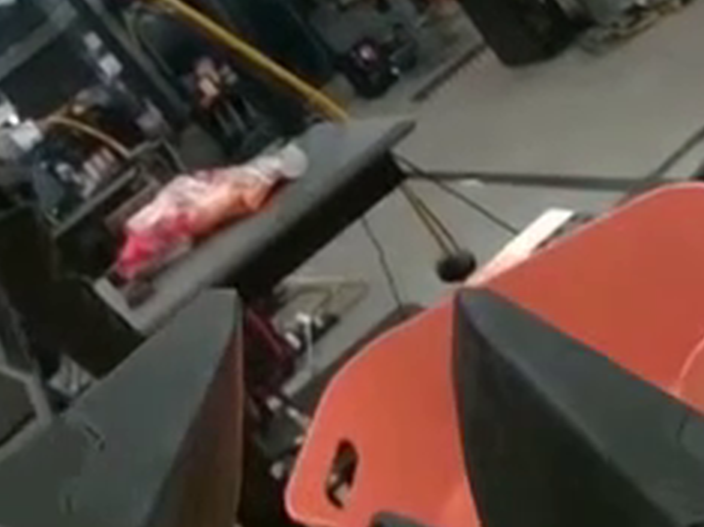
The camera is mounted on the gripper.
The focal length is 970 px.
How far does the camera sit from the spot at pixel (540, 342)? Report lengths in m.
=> 0.092 m
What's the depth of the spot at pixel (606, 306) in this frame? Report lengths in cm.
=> 63.7 cm
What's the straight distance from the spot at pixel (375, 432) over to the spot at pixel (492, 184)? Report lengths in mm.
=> 3257 mm
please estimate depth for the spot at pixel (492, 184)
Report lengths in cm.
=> 385.4 cm
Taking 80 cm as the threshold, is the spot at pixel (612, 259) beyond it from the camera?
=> No
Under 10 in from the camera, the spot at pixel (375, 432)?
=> No
